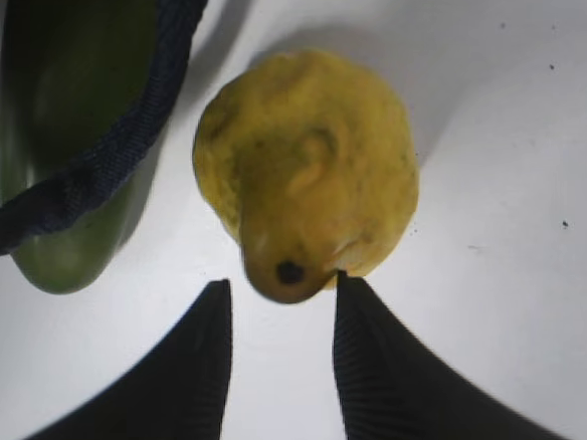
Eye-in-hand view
Query: How far away does the strap at (95, 168) sit from the point where this was shot? (Unit: inches) Reply in plain English.
Result: The depth at the strap at (95, 168) is 5.5 inches.
Query: Which is nearer to us in this shot, the yellow pear at (312, 174) or the surface at (149, 304)? Reply in plain English.
Result: Between the yellow pear at (312, 174) and the surface at (149, 304), the lens is nearest to the yellow pear at (312, 174).
Query: Is the surface at (192, 138) more remote from the camera than the surface at (21, 414)? Return a boolean.
Result: false
